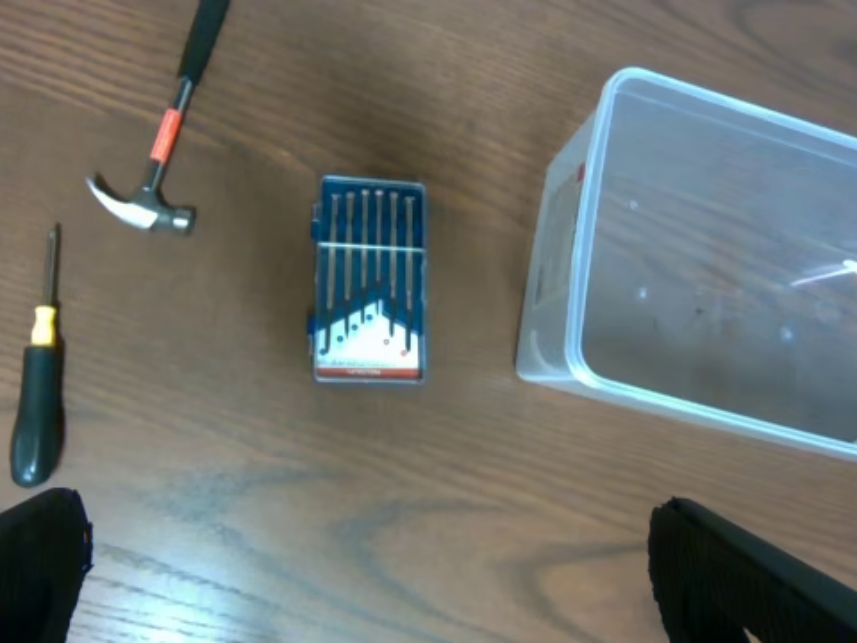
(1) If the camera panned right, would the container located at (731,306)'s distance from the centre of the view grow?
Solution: no
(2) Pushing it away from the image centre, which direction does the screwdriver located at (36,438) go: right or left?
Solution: left
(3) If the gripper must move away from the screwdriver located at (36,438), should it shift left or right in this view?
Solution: right
